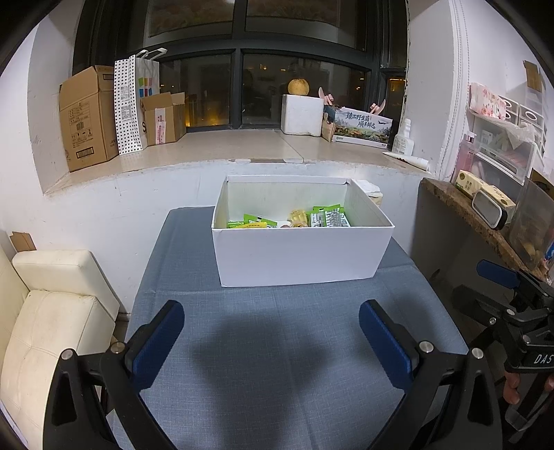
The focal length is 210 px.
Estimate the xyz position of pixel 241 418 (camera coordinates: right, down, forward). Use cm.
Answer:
(-3.7, 21.2, 18.4)

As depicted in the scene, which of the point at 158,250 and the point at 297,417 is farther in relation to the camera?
the point at 158,250

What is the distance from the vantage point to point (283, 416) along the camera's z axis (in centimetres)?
18.9

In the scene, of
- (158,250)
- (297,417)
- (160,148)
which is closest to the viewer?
(297,417)

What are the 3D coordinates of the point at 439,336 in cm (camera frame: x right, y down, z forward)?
(29.3, 17.1, 26.1)

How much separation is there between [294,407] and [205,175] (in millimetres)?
528

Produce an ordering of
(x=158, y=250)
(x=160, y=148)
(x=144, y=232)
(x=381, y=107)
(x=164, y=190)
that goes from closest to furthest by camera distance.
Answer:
(x=158, y=250), (x=164, y=190), (x=144, y=232), (x=160, y=148), (x=381, y=107)

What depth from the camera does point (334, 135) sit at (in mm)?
784

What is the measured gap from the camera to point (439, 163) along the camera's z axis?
583mm

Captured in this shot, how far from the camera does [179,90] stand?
767mm

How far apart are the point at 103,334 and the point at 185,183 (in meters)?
0.666

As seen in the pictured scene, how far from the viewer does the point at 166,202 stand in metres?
0.537

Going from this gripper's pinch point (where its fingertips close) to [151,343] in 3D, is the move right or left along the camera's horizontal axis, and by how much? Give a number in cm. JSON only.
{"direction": "left", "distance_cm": 5.0}

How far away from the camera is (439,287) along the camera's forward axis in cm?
108.0

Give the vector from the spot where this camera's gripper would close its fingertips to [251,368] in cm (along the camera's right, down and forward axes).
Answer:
(-2.8, 13.3, 11.1)

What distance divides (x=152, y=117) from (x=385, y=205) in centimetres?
92.8

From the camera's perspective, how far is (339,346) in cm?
26.9

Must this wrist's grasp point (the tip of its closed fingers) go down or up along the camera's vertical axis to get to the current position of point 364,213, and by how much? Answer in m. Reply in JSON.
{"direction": "up", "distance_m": 0.088}

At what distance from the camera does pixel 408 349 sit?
2.47 inches

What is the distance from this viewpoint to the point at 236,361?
247 mm

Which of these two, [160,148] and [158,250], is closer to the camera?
[158,250]

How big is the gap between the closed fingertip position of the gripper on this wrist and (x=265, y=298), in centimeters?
21.4

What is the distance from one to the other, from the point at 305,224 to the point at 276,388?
34.3 centimetres

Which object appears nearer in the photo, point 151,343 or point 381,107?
point 151,343

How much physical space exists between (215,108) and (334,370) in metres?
1.087

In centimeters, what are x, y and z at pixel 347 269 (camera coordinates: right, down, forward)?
(12.9, 5.1, 34.9)

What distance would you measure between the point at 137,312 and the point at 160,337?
0.283 m
